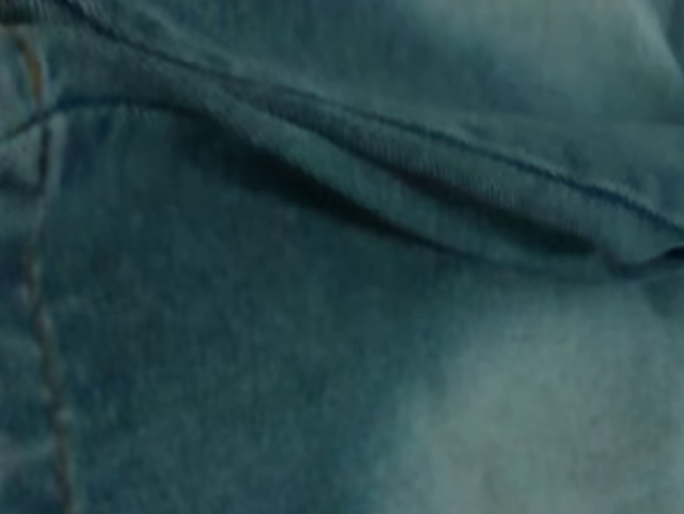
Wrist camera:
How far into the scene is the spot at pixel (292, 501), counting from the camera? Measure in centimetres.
22.1 cm
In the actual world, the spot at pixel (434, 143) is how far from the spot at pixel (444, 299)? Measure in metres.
0.037 m
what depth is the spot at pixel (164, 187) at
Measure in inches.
8.4 in
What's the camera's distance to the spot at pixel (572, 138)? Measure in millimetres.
273 mm
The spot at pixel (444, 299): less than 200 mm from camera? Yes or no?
no
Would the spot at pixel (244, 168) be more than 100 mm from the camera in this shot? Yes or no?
yes
